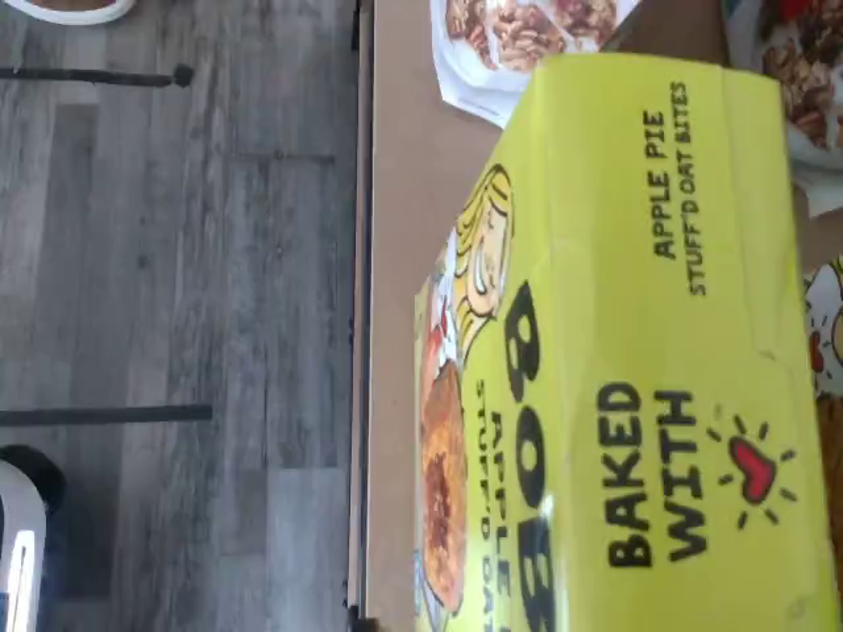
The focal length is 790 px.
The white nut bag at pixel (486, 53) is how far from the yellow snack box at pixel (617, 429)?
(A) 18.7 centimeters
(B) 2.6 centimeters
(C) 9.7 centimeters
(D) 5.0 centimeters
A
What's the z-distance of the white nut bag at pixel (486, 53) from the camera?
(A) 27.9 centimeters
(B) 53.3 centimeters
A
